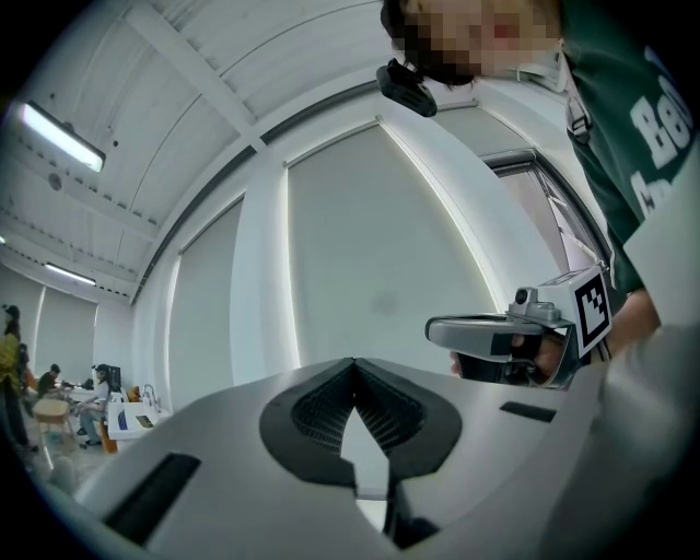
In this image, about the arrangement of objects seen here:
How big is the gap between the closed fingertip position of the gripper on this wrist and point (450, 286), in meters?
0.51

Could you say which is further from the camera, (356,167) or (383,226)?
(356,167)

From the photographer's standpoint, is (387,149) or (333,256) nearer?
(333,256)

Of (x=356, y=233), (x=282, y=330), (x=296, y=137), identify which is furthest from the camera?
(x=296, y=137)

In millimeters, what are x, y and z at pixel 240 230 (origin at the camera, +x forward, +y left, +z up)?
(751, 576, 256)

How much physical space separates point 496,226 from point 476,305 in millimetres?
249

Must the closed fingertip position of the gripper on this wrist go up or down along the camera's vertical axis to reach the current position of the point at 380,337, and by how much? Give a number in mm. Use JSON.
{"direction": "down", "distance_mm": 144}

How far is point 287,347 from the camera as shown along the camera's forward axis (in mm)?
597

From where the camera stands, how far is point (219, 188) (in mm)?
1135

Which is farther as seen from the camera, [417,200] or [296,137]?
[296,137]

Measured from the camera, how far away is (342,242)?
2.297 feet

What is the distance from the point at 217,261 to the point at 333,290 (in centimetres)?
104.0

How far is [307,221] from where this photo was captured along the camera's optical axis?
32.13 inches

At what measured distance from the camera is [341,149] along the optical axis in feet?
3.05

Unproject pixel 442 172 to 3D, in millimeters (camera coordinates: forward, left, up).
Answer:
(508, -343, 400)

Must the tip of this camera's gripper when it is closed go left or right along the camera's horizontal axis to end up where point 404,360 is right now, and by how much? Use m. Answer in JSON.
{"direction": "right", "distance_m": 0.164}

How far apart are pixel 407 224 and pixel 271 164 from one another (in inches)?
38.84

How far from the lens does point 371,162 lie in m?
0.80

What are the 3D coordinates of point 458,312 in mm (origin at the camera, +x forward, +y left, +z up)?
(468, -346, -106)

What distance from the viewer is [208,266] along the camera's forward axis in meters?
1.09

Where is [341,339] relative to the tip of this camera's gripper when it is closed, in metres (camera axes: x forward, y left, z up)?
(0.468, 0.040, -0.166)

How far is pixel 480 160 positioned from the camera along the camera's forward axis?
38.7 centimetres

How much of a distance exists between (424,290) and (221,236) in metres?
1.51

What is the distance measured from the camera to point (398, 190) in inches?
26.76

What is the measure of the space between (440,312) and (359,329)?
27.9 cm

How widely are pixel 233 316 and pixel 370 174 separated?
3.024 feet

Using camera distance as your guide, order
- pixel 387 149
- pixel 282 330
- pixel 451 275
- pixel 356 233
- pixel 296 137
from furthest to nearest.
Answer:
pixel 296 137, pixel 387 149, pixel 356 233, pixel 282 330, pixel 451 275
